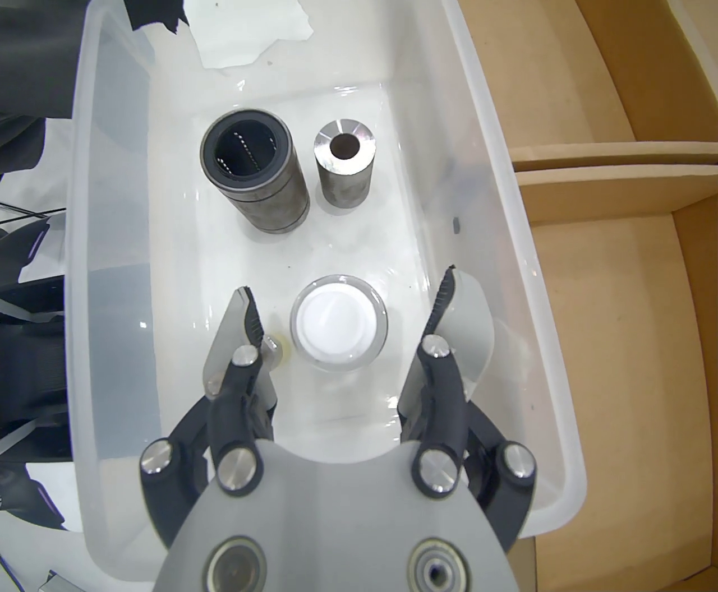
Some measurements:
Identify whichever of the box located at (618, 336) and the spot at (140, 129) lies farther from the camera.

The box located at (618, 336).

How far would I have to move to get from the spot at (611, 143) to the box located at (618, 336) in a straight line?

5.6 inches.

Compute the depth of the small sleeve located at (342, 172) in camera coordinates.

6.3 inches.

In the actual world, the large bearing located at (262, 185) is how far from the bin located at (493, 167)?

4.4 inches.

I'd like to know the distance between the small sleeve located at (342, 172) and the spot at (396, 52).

4.8 inches.

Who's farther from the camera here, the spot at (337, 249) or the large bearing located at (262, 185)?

The spot at (337, 249).

